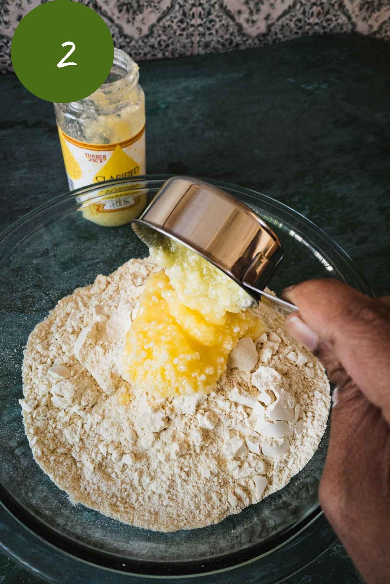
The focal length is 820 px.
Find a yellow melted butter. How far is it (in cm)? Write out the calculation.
Location: (185, 326)
Edges: (157, 393), (212, 265)
Size in pixels = sqrt((212 - 157)**2 + (393 - 265)**2) = 139 px
Physical size ~ 8.5 cm
Depth = focal length * physical size / size in pixels = 820 * 8.5 / 139 = 50.1 cm
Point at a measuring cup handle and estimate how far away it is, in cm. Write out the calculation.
Location: (274, 300)
Edges: (242, 283), (296, 312)
Size in pixels = sqrt((296 - 242)**2 + (312 - 283)**2) = 61 px
Physical size ~ 3.3 cm
Depth = focal length * physical size / size in pixels = 820 * 3.3 / 61 = 44.4 cm
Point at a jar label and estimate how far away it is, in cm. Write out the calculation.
Location: (107, 170)
Edges: (59, 128), (130, 220)
Size in pixels = sqrt((130 - 59)**2 + (220 - 128)**2) = 116 px
Physical size ~ 8.1 cm
Depth = focal length * physical size / size in pixels = 820 * 8.1 / 116 = 57.3 cm
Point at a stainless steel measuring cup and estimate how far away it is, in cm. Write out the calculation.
Location: (215, 233)
Edges: (156, 195), (296, 307)
Size in pixels = sqrt((296 - 156)**2 + (307 - 195)**2) = 179 px
Physical size ~ 10.0 cm
Depth = focal length * physical size / size in pixels = 820 * 10.0 / 179 = 45.8 cm
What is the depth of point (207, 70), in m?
0.727
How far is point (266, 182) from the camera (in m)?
0.655
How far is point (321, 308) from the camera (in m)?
0.420
